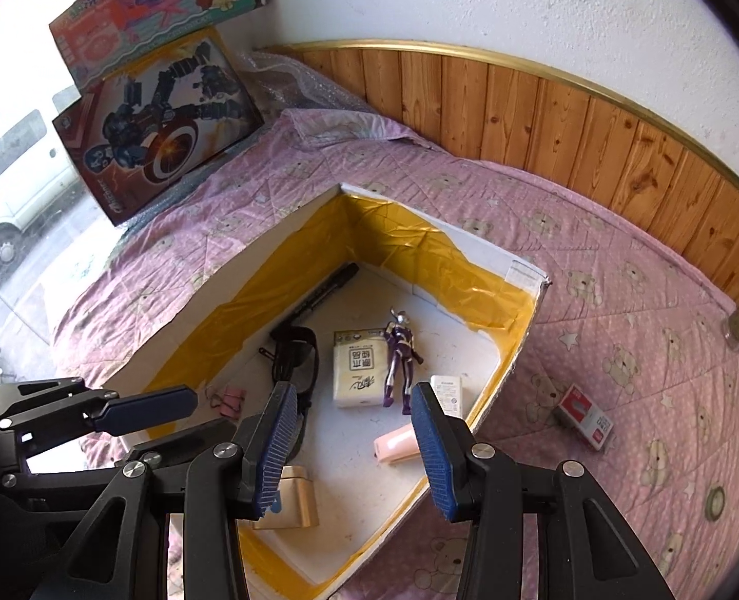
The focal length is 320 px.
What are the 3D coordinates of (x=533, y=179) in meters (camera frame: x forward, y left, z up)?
(0.506, -0.309, 0.225)

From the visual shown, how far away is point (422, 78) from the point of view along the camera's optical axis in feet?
1.646

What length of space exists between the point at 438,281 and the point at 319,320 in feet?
0.450

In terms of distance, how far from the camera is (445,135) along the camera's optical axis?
0.573 metres

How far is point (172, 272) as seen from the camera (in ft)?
1.403

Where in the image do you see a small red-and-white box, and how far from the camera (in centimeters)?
[585, 422], 24.2 centimeters

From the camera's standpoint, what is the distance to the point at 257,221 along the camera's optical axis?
1.591 ft

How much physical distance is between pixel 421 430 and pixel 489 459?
33mm

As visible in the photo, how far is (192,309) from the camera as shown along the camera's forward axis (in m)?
0.239

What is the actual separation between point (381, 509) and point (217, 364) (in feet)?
0.692

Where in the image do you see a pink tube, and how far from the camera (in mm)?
(398, 448), 235 mm

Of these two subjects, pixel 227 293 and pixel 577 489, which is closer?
pixel 577 489

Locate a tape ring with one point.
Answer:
[716,502]

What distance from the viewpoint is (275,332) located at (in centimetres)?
33.7

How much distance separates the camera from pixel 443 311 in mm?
347

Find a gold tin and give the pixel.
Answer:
(298, 499)

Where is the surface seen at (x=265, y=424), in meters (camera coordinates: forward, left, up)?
(0.086, 0.031, -0.037)

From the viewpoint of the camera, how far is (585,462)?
229 millimetres

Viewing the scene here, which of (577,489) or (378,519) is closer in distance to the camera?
(577,489)

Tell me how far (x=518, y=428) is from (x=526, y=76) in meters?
0.525

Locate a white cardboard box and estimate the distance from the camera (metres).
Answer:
[526, 272], 0.234 metres

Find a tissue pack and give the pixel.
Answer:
(357,376)

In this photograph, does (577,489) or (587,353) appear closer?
(577,489)
